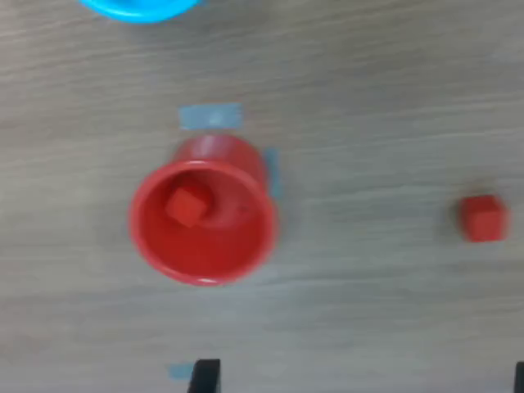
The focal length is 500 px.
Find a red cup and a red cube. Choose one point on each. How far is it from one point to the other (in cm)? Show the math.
Red cup: pixel (202, 223), depth ~ 39.1 cm
Red cube: pixel (485, 216), depth ~ 36.1 cm
Gap across the image ~ 20.6 cm
Depth gap = 39.1 - 36.1 = 3.0 cm
Distance = sqrt(gap across the image**2 + depth gap**2) = sqrt(20.6**2 + 3.0**2) = 20.8 cm
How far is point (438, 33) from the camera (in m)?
0.33
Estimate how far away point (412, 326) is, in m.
0.45
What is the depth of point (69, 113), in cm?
36.4
